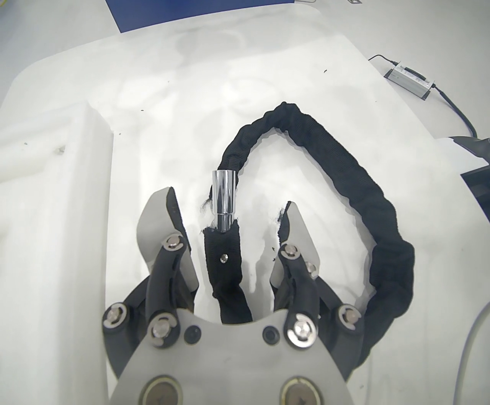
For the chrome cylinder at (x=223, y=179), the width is 0.019 meters.
